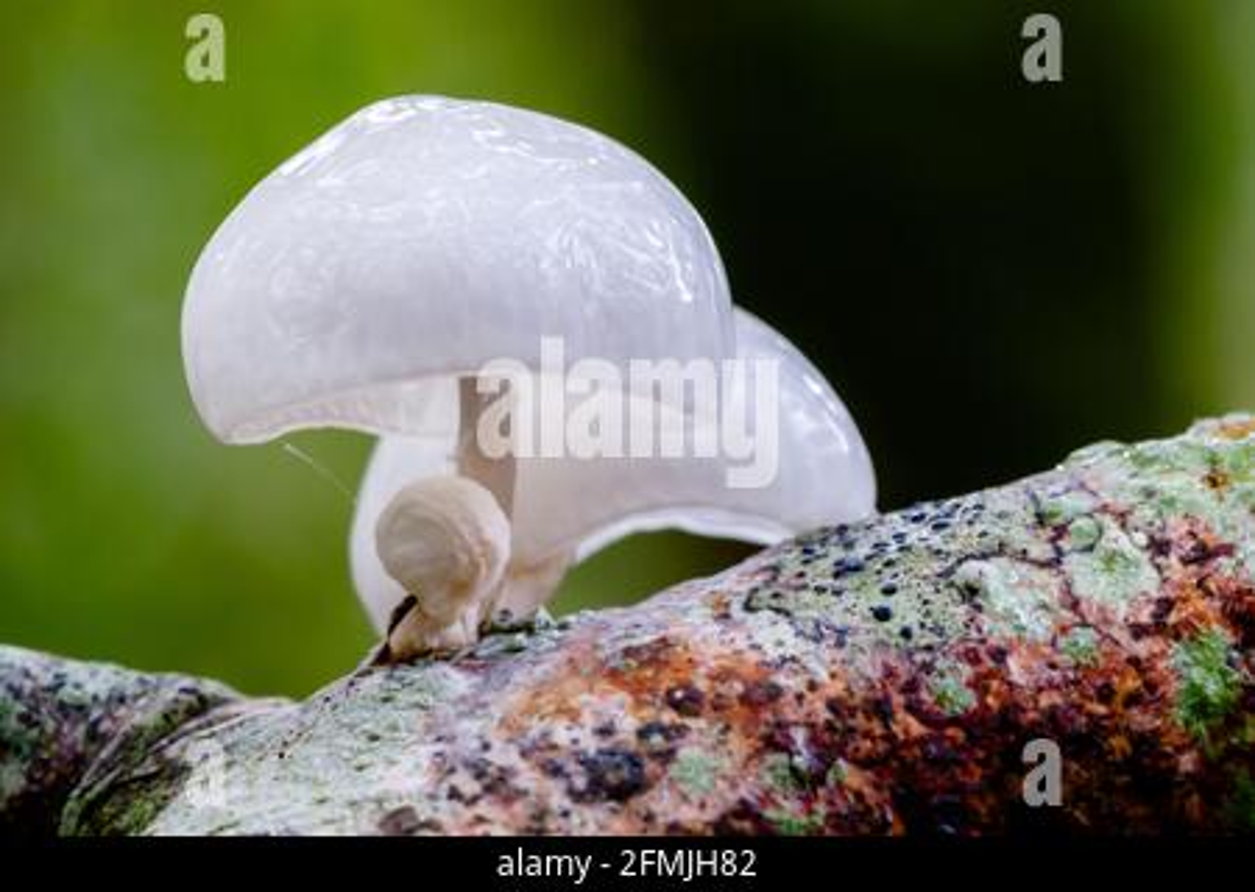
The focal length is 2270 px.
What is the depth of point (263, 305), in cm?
16.1
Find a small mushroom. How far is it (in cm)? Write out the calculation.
Location: (444, 305)
Endpoints: (216, 433), (667, 182)
Apparent size = √((667 − 216)² + (433 − 182)²) = 516 px
True size ≈ 3.7 cm
Depth = focal length × true size ÷ apparent size = 2270 × 3.7 ÷ 516 = 16.3 cm
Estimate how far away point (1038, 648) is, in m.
0.161
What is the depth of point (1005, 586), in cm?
16.4
